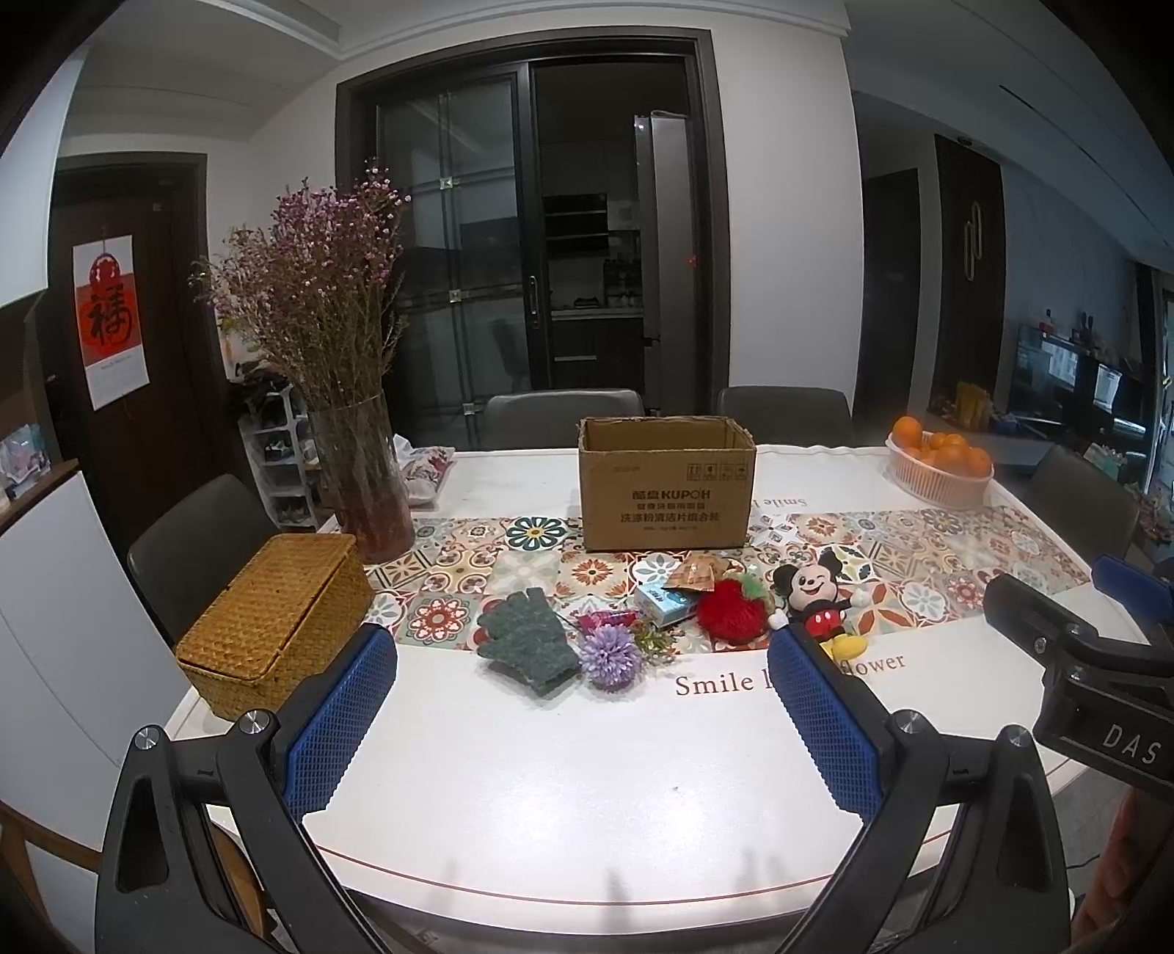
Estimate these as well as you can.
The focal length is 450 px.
Size comparison in the real world: which is bigger, the cardboard box seen at (658, 481) or the red plush fruit seen at (727, 614)?
Answer:
cardboard box
The Mickey Mouse plush is the destination. Which way should the purple flower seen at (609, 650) be pushed: left or right?
Answer:
right
If the woven basket seen at (295, 604) were picked up and set down at the Mickey Mouse plush, which way would it have moved across the image: left or right?
Answer:
right
With the red plush fruit seen at (727, 614) as the goal, is the required motion of the woven basket seen at (295, 604) to the left or to the right in the image?
Answer:
right
Keeping the woven basket seen at (295, 604) where it is, which way must the cardboard box seen at (658, 481) be moved to reach it, right or left?
Answer:
left
